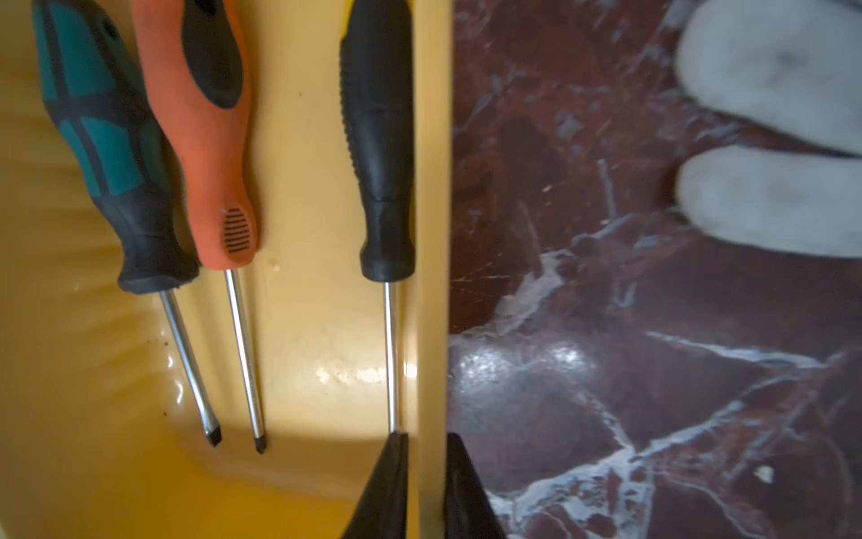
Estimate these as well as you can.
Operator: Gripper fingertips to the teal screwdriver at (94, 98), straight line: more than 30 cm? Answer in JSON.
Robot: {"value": false}
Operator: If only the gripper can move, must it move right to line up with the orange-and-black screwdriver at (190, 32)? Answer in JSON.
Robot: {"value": false}
